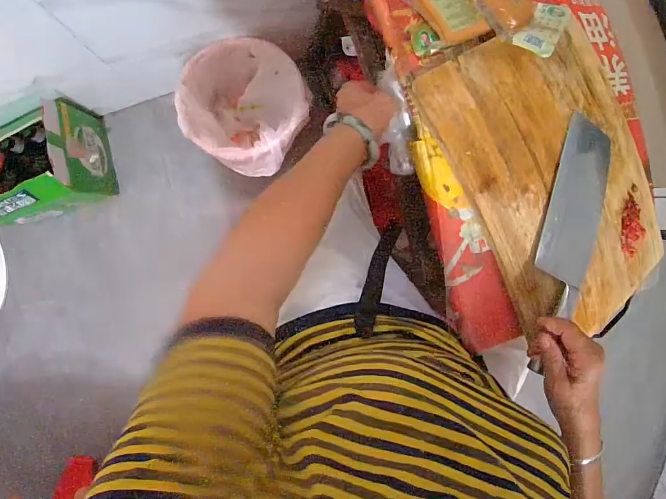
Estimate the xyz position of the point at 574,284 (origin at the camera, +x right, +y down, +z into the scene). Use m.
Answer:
(0.297, 0.044, 0.416)

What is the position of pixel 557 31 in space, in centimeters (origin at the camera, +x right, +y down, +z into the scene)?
(26.9, -24.2, 34.9)

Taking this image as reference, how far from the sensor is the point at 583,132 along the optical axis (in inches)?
16.01

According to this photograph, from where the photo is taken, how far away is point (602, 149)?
1.359 ft

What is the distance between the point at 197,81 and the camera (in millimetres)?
789

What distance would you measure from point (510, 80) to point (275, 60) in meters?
0.525

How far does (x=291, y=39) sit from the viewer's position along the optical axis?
0.715m

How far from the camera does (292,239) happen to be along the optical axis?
327 millimetres

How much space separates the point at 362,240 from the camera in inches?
22.31

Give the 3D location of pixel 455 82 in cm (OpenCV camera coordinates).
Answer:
(13.4, -17.2, 37.6)

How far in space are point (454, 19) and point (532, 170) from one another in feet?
0.608

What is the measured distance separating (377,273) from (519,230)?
0.192 meters

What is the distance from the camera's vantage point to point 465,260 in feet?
1.399

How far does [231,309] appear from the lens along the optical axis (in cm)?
30.0

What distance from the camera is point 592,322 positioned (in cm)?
44.2
